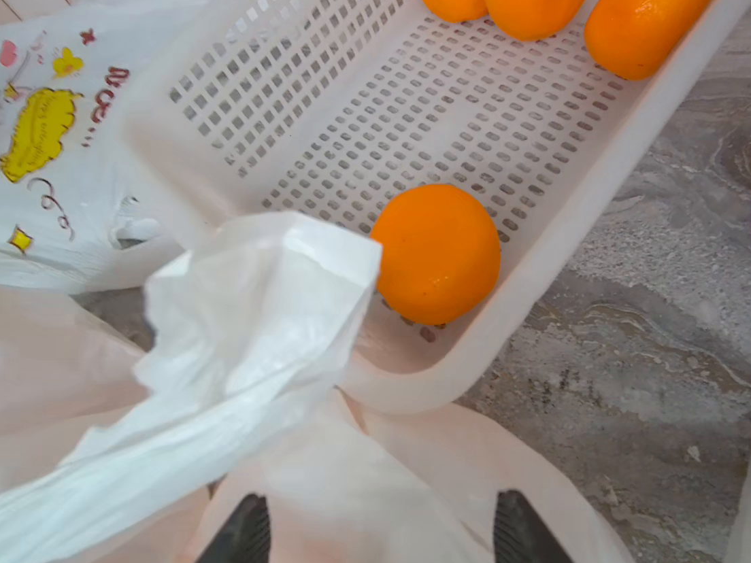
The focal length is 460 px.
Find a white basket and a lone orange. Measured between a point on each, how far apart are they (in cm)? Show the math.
White basket: at (395, 105), depth ~ 35.3 cm
Lone orange: at (434, 253), depth ~ 23.8 cm
Difference in the image plane ~ 11.0 cm
Depth difference = 35.3 - 23.8 = 11.5 cm
Straight-line distance = sqrt(difference in the image plane**2 + depth difference**2) = sqrt(11.0**2 + 11.5**2) = 15.9 cm
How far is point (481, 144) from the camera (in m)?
0.323
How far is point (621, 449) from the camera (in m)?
0.235
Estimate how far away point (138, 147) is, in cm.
27.0
